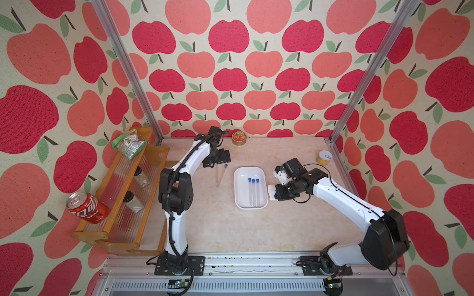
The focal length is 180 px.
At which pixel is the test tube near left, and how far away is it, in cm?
(256, 185), 99.5 cm
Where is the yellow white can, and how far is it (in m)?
(323, 158), 1.051 m
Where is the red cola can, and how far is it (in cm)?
(83, 205), 50.9 cm
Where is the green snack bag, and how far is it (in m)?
(128, 144), 0.741 m
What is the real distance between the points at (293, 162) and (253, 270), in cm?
47.7
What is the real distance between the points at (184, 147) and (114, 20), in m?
0.69
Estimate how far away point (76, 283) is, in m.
0.63
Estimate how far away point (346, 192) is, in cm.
52.2
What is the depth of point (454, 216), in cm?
56.2
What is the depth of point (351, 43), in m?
0.83
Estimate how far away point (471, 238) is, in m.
0.53
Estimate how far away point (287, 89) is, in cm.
101.2
